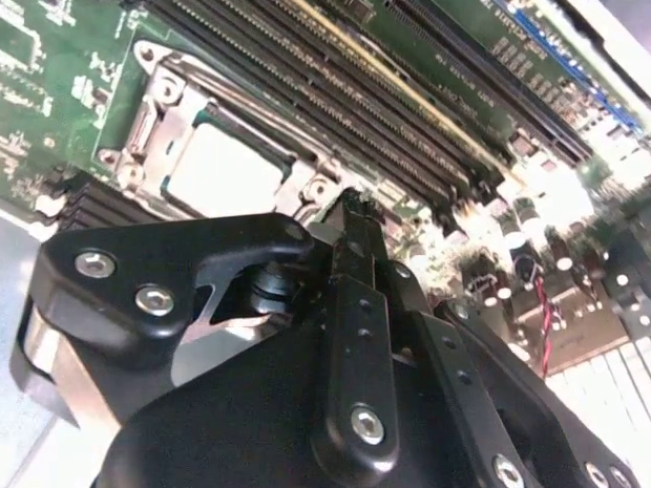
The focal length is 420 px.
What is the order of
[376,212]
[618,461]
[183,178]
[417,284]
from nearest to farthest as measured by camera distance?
[618,461] < [417,284] < [376,212] < [183,178]

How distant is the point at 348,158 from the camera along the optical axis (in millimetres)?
168

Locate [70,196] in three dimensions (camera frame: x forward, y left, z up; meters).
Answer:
(0.189, 0.117, 0.022)

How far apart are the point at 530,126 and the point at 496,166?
2.0cm

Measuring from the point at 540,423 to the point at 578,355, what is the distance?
111mm

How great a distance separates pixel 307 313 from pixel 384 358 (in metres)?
0.03

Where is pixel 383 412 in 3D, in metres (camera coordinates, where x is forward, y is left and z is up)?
(0.065, -0.009, -0.027)

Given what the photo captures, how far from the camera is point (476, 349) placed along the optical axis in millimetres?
104

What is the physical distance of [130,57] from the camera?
15.3 centimetres

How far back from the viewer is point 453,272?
20.2 cm

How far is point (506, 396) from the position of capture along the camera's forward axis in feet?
0.31

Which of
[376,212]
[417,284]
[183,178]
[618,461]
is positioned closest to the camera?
[618,461]

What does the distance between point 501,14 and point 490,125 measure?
37 millimetres

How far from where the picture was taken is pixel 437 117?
0.494 feet

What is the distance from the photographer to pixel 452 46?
0.13 meters

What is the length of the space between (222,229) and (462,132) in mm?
101

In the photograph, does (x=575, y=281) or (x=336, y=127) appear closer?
(x=336, y=127)

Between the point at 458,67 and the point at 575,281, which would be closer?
the point at 458,67

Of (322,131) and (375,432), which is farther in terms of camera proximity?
(322,131)

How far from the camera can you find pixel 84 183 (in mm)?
190

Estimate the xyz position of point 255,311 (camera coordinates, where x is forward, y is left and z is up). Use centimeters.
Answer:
(10.6, 1.8, -1.7)

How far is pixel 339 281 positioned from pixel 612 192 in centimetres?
13.2

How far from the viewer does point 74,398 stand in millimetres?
68
